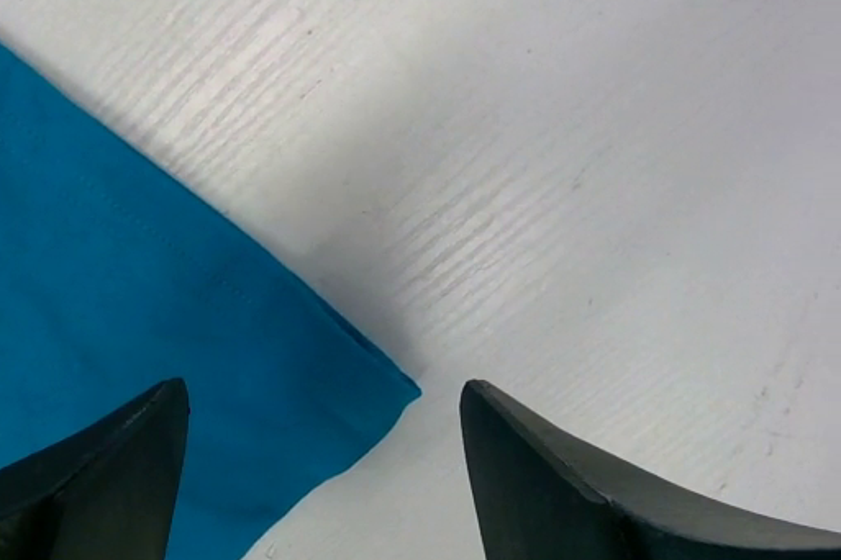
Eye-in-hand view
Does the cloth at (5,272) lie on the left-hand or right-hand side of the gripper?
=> left
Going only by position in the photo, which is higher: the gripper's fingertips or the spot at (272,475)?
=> the gripper's fingertips
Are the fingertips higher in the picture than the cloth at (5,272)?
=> no
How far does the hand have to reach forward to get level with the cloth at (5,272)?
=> 4.0 cm
